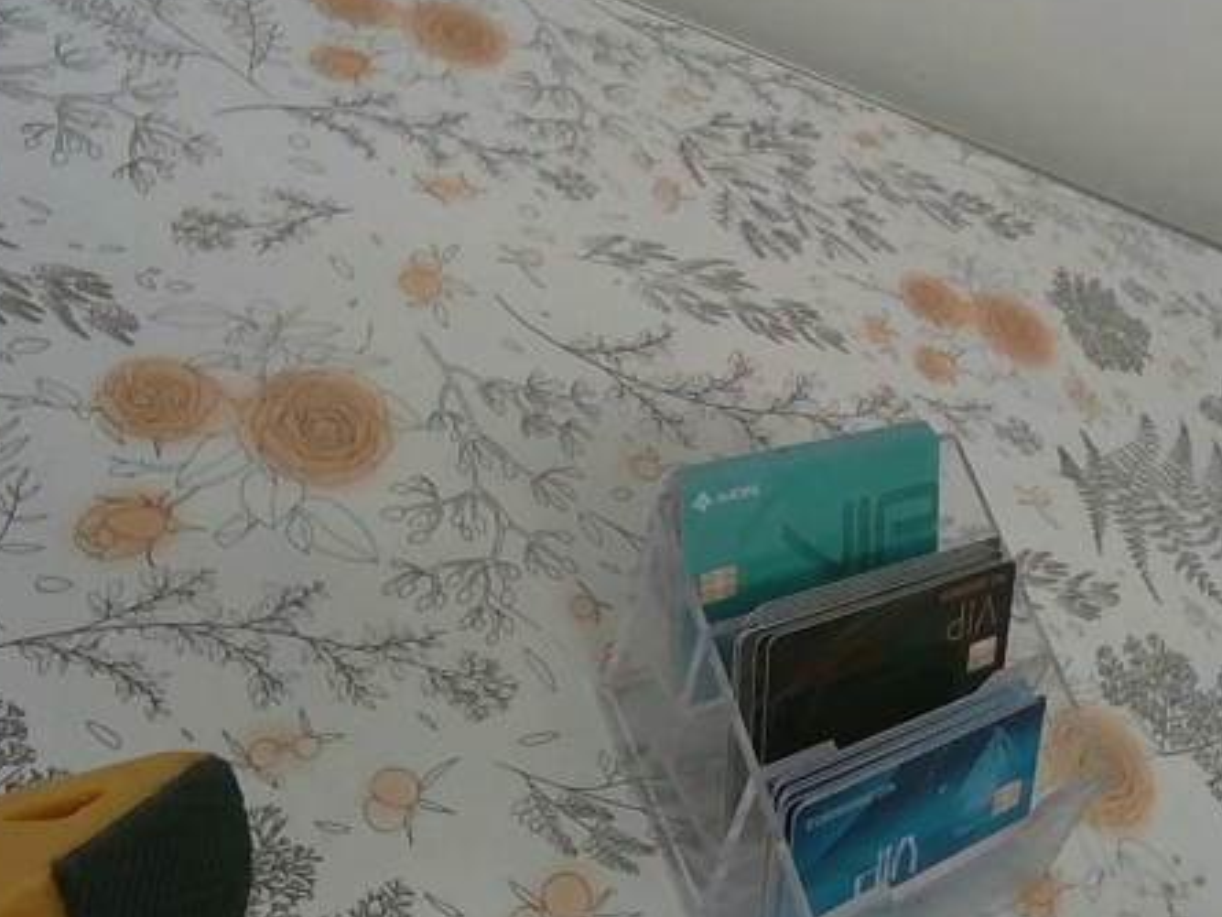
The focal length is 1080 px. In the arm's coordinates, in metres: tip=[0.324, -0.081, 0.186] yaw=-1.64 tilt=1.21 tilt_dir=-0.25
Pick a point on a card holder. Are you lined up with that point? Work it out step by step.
Card holder: at (668, 685)
Spot straight below the gripper: below the picture
Offset right in the picture ≈ 0.040 m
Offset up in the picture ≈ 0.086 m
Picture right, in the arm's axes = (cos(yaw), sin(yaw)) = (cos(-1.64), sin(-1.64)) = (-0.069, -0.998)
Picture up, in the arm's axes = (-sin(yaw), cos(yaw)) = (0.998, -0.069)
Move = offset right × picture right + offset up × picture up = 0.040 × (-0.069, -0.998) + 0.086 × (0.998, -0.069) = (0.083, -0.046) m
New position = tip + move = (0.324, -0.081) + (0.083, -0.046) = (0.407, -0.127) m
Distance to move = √(0.083² + (-0.046)²) = 0.095 m
Lined up (within 0.02 m)? 0.095 ≥ 0.02, so no
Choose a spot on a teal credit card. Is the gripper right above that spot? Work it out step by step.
Teal credit card: at (794, 520)
Spot straight below the gripper: below the picture
Offset right in the picture ≈ 0.064 m
Offset up in the picture ≈ 0.125 m
Picture right, in the arm's axes = (cos(yaw), sin(yaw)) = (cos(-1.64), sin(-1.64)) = (-0.069, -0.998)
Picture up, in the arm's axes = (-sin(yaw), cos(yaw)) = (0.998, -0.069)
Move = offset right × picture right + offset up × picture up = 0.064 × (-0.069, -0.998) + 0.125 × (0.998, -0.069) = (0.120, -0.072) m
New position = tip + move = (0.324, -0.081) + (0.120, -0.072) = (0.444, -0.153) m
Distance to move = √(0.120² + (-0.072)²) = 0.140 m
Lined up (within 0.02 m)? 0.140 ≥ 0.02, so no
